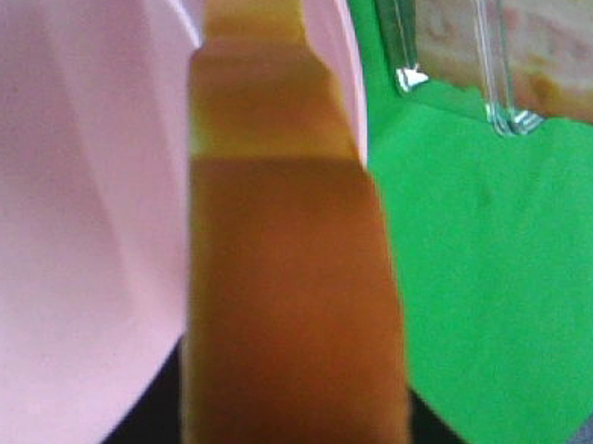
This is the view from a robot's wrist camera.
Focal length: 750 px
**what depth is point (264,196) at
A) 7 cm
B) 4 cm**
A

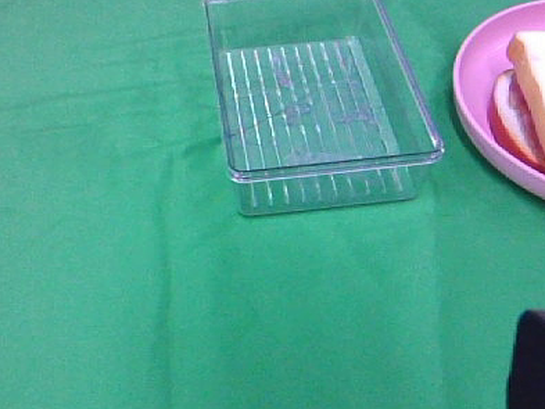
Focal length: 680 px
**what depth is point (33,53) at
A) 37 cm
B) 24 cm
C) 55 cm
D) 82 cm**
C

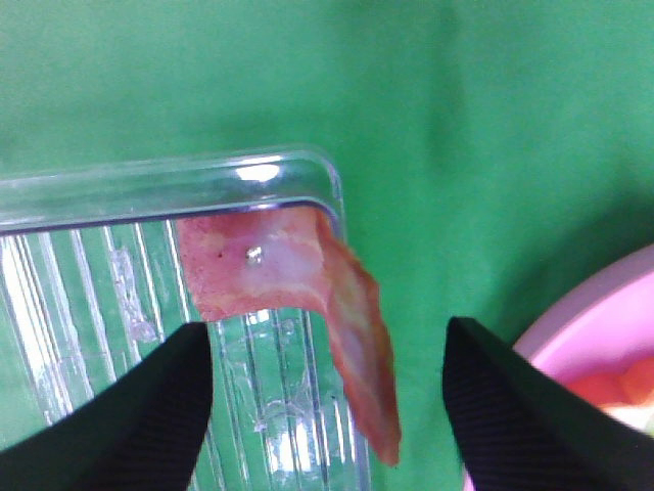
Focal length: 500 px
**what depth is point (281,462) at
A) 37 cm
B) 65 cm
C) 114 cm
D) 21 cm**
D

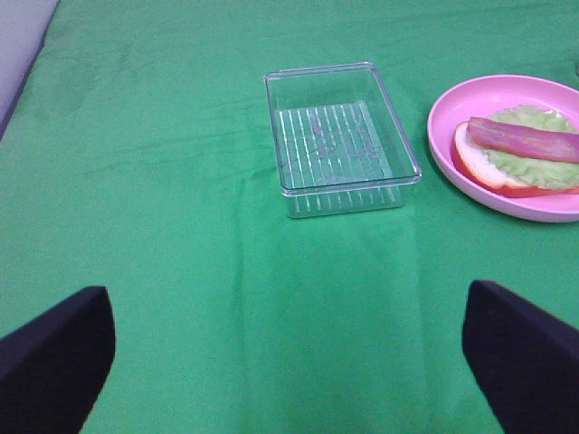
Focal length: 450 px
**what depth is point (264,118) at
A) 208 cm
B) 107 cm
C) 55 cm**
C

